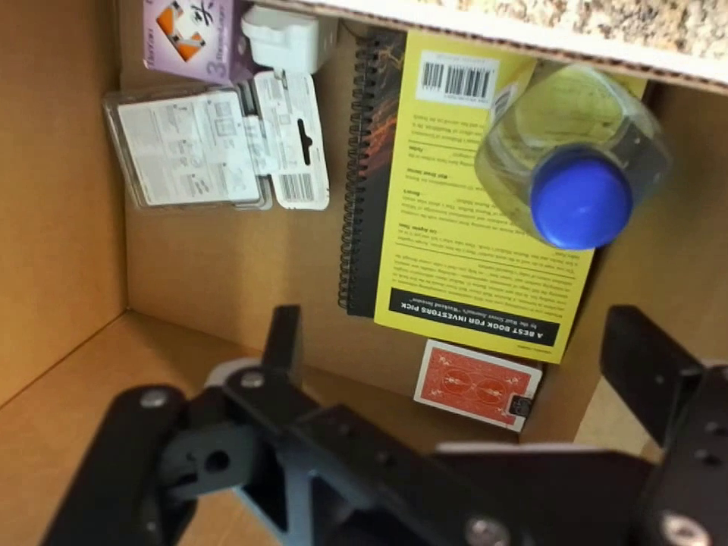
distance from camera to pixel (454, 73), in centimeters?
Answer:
34 centimeters.
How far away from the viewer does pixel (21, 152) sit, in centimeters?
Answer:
36 centimeters.
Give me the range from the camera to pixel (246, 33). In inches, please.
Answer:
13 inches.
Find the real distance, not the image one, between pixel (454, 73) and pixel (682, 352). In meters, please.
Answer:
0.25 meters.
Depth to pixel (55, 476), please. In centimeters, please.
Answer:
36 centimeters.
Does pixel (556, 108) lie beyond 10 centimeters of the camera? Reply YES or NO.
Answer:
YES.
